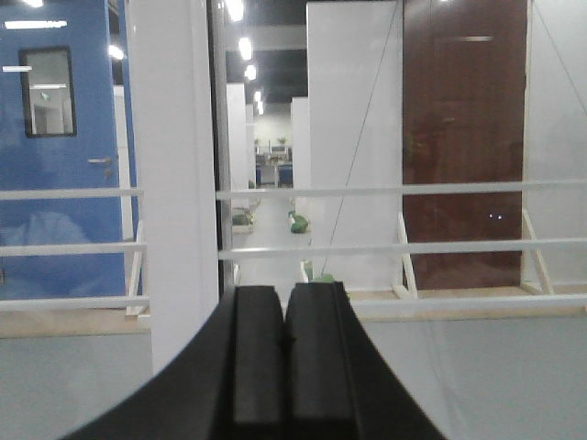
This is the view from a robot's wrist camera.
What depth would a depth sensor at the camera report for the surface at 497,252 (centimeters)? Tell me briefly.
Maybe 54.2 centimeters.
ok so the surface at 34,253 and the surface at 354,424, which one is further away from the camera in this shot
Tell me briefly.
The surface at 34,253, by depth.
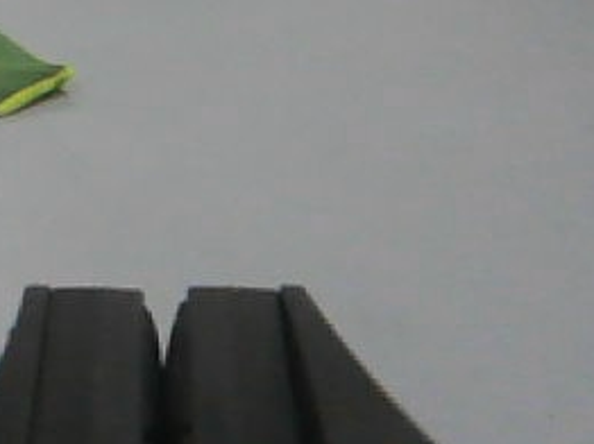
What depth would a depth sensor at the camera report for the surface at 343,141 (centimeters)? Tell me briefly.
Maybe 216.8 centimeters.
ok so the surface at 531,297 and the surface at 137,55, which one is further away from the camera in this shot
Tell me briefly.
The surface at 137,55, by depth.
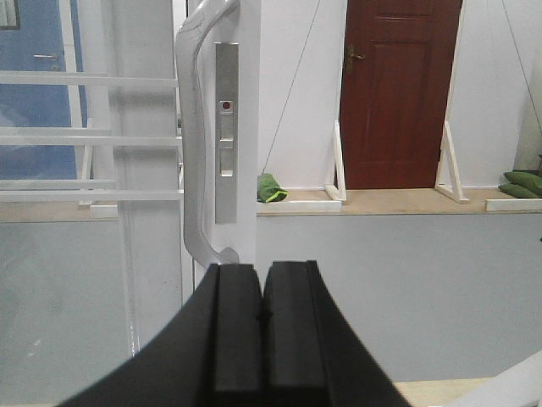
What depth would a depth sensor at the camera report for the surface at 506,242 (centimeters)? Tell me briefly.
Maybe 243.7 centimeters.
